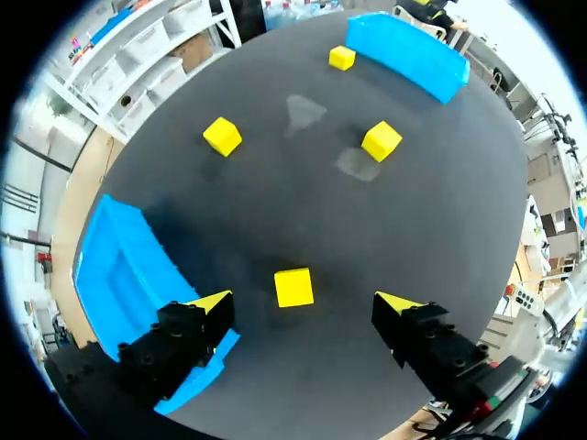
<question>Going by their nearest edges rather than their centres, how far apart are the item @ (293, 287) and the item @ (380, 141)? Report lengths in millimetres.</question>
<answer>141 mm</answer>
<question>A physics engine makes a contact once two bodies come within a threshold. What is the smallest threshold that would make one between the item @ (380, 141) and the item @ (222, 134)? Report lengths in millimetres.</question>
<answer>142 mm</answer>
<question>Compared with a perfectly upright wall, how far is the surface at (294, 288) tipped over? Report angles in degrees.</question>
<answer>89 deg</answer>
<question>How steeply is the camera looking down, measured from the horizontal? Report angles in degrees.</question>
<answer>79 deg</answer>
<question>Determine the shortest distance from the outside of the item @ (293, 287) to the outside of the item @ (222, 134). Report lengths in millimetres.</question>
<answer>144 mm</answer>
